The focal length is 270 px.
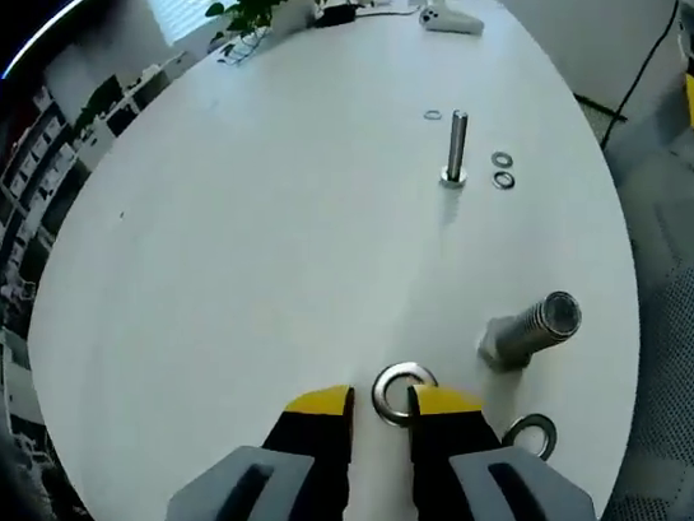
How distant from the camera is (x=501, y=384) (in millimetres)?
119

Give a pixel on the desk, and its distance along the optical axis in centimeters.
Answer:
(206,251), 21.1 centimeters

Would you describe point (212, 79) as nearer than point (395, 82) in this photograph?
No

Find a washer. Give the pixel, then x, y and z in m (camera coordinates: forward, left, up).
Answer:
[401, 391], at (0.132, -0.028, -0.071)

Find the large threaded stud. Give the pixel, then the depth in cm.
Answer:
(531, 330), 7.9 cm

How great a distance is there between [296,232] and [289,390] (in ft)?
0.361

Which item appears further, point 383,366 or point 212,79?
point 212,79

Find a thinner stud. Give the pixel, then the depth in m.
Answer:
(456,147), 0.155 m

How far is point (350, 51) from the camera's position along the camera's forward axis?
14.59 inches

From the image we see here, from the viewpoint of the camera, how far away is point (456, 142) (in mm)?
152

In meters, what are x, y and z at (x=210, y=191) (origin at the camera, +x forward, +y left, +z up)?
(0.249, 0.144, 0.071)

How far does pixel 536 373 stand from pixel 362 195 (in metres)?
0.171

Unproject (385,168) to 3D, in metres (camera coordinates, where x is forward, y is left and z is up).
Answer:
(0.207, -0.030, 0.074)

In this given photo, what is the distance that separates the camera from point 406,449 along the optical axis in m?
0.116

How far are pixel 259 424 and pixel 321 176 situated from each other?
7.55 inches

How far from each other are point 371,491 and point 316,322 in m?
0.108

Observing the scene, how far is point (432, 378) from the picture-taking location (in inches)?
5.09

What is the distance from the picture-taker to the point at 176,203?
26.0 centimetres

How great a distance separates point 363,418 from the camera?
0.425 ft

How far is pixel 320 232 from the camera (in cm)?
19.0

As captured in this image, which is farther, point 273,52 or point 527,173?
point 273,52
